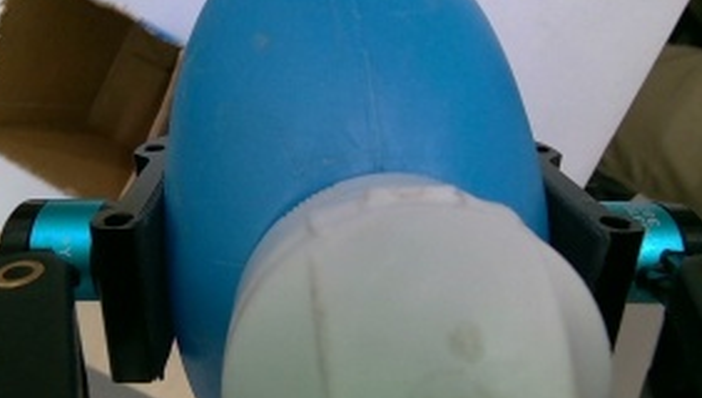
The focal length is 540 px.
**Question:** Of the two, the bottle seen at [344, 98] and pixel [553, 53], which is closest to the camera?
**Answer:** bottle seen at [344, 98]

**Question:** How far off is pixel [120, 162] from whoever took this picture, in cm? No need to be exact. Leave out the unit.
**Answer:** 37

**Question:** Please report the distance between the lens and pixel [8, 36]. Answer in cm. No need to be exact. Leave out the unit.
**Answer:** 27

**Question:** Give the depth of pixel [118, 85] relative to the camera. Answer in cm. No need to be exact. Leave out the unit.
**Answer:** 42

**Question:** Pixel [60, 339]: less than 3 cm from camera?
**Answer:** Nope

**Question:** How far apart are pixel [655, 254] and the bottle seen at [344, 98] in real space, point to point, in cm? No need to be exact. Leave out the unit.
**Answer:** 5

